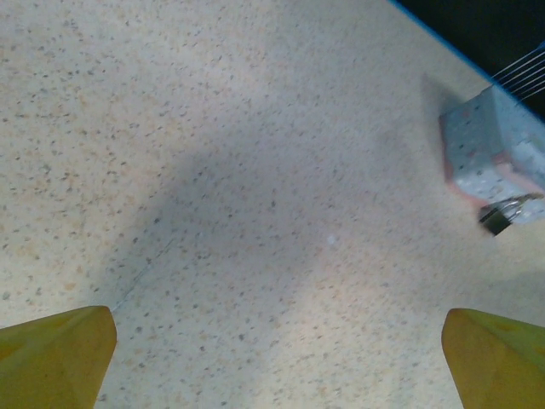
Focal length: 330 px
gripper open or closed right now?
It's open.

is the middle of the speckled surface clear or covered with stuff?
The middle of the speckled surface is clear.

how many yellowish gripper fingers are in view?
Two yellowish gripper fingers are in view.

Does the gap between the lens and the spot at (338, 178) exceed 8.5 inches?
yep

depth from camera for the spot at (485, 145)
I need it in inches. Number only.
15.4

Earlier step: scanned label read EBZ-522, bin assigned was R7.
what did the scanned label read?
EBZ-522

